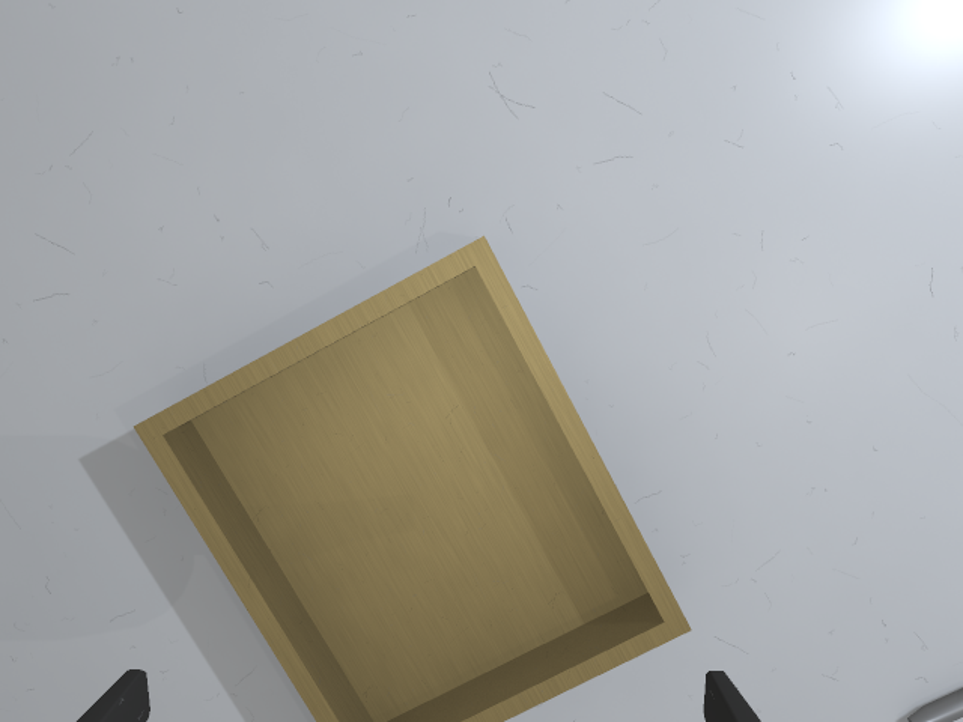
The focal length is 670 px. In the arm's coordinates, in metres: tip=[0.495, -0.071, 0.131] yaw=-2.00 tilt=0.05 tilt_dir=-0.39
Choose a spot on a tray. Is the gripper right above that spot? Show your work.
Tray: pixel (417, 509)
Going straight down, the gripper lands at: (452, 501)
Gap right in the picture ≈ -0.012 m
Gap up in the picture ≈ -0.003 m
Picture right, in the arm's axes = (cos(yaw), sin(yaw)) = (cos(-2.00), sin(-2.00)) = (-0.416, -0.909)
Picture up, in the arm's axes = (-sin(yaw), cos(yaw)) = (0.909, -0.416)
Move = gap right × picture right + gap up × picture up = -0.012 × (-0.416, -0.909) + (-0.003) × (0.909, -0.416) = (0.002, 0.012) m
New position = tip + move = (0.495, -0.071) + (0.002, 0.012) = (0.497, -0.059) m
Distance to move = √(0.002² + 0.012²) = 0.012 m
Lined up (within 0.02 m)? 0.012 < 0.02, so yes
